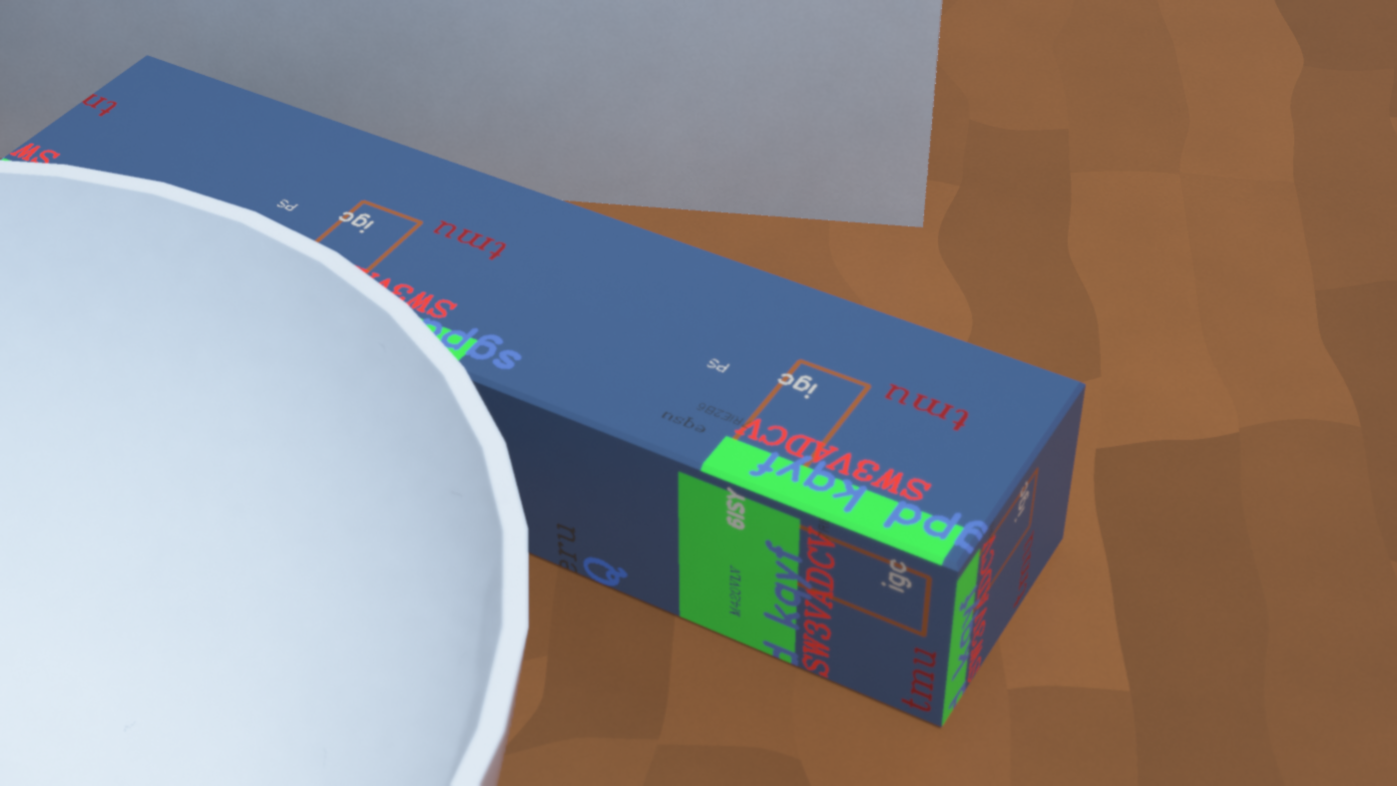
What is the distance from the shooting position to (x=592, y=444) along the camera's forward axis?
0.357 meters

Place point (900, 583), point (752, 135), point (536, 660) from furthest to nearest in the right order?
point (752, 135), point (536, 660), point (900, 583)

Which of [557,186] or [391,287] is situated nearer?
[391,287]

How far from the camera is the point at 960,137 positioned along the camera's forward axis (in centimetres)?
47.8

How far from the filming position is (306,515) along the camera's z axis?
1.101 ft

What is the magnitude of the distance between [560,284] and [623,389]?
0.030m

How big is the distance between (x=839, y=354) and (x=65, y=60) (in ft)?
0.609

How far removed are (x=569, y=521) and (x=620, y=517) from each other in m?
0.012

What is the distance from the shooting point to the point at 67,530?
0.354 m

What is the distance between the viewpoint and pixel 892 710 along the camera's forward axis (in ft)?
1.171

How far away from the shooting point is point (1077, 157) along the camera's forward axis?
0.472 m

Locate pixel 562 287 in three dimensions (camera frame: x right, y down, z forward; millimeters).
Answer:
(-23, -18, 380)

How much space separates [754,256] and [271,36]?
4.16 inches

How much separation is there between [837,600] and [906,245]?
0.120 m

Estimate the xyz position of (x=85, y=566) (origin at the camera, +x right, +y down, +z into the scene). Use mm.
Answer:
(-97, 27, 353)

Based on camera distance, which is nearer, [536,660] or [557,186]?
[536,660]

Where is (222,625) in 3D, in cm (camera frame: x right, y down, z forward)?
(-7.4, 3.6, 34.4)

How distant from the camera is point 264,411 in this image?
1.110 feet

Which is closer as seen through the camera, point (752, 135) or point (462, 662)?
point (462, 662)

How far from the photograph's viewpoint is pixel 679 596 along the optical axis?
1.209 feet

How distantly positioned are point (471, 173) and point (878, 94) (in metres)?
0.084

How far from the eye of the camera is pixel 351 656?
0.327 meters

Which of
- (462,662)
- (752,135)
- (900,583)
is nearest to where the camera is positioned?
(462,662)
